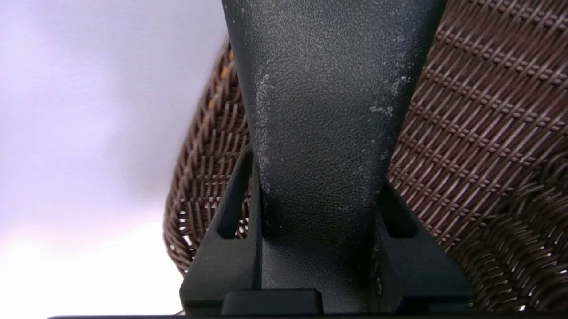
the surface at (27, 26) further from lens than the surface at (508, 56)
Write 1 for yes and 0 for no. -> 0
Tell me if the surface at (450, 16) is nearer to the camera than 7 cm. Write 1 for yes and 0 for no. -> 0
distance camera the surface at (469, 142)
Give it in cm. Just the number. -> 17.3
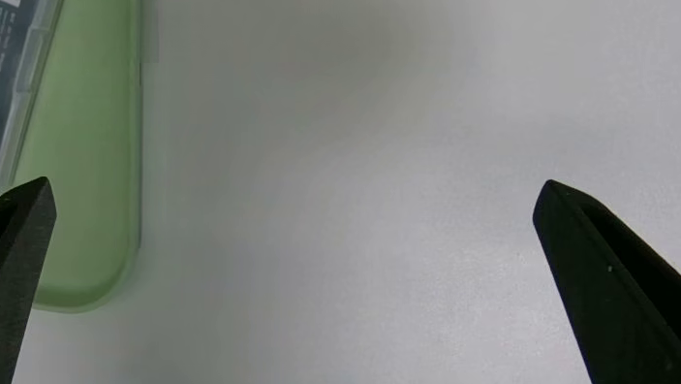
Tell me if the surface at (444, 70) is nearer to the camera than 50 cm. Write 1 for yes and 0 for no. -> 1
distance camera the surface at (196, 80)
Give it in cm. Just the number. -> 25.5
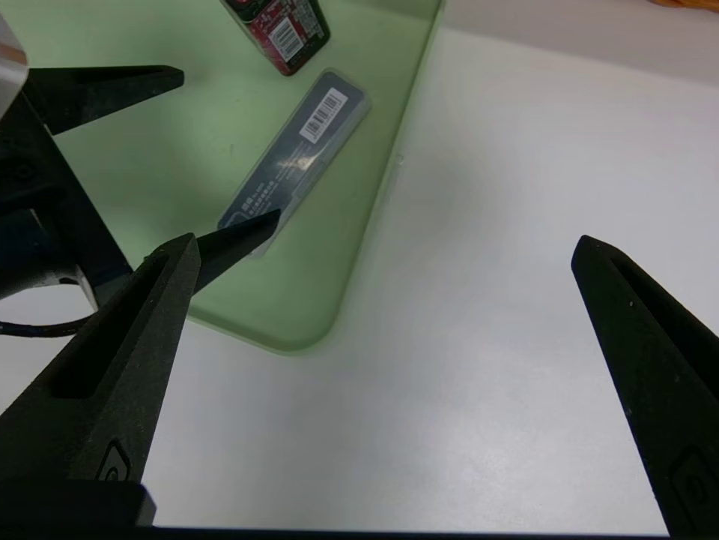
Tell me if the surface at (524, 226) is nearer to the camera than 20 cm. Write 1 for yes and 0 for no. -> 0
distance camera the surface at (265, 87)
Give it in cm. Just the number. -> 32.0
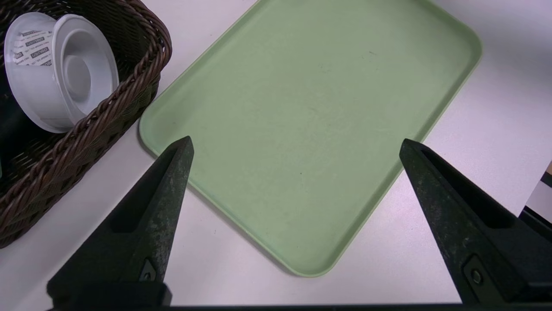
Tell me if the surface at (402, 245) is nearer to the camera than 50 cm. Write 1 for yes and 0 for no. -> 1
distance camera the surface at (358, 253)
Give it in cm. Just the number. -> 30.3
